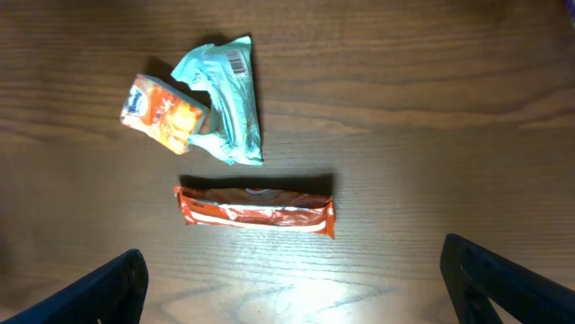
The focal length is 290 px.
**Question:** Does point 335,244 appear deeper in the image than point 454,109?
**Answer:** Yes

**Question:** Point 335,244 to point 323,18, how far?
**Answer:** About 236 millimetres

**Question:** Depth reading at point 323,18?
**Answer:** About 278 millimetres

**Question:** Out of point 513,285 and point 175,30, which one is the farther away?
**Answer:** Point 175,30

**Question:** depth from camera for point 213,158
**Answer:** About 320 millimetres

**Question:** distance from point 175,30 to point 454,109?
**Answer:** About 289 millimetres

